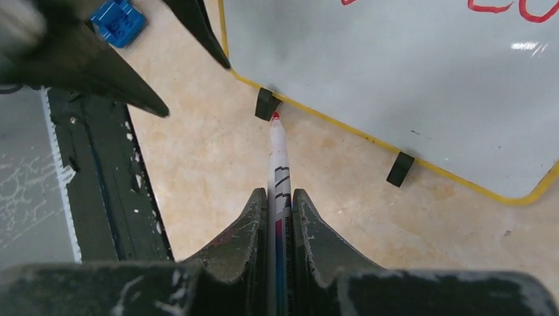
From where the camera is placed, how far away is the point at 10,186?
0.509 m

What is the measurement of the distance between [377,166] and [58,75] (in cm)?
25.3

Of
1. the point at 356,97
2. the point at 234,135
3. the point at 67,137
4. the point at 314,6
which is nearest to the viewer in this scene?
the point at 314,6

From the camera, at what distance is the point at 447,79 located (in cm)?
21.8

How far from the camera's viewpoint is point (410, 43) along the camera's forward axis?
0.725ft

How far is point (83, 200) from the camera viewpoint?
1.465ft

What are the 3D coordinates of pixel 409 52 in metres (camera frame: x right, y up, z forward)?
(0.086, 0.070, 0.225)

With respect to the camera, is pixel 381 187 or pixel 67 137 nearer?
pixel 381 187

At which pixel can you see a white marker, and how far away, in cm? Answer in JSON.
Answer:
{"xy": [279, 167], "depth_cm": 15.2}

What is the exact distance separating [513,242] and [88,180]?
1.532 ft

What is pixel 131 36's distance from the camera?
463 millimetres

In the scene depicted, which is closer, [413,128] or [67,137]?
[413,128]

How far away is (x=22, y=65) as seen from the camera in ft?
0.528

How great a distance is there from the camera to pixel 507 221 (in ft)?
0.891

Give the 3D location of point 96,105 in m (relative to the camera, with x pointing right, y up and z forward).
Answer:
(-0.246, 0.071, 0.475)

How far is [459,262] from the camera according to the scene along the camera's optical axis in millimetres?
280

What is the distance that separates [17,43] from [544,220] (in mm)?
355

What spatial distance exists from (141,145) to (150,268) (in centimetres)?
43.0
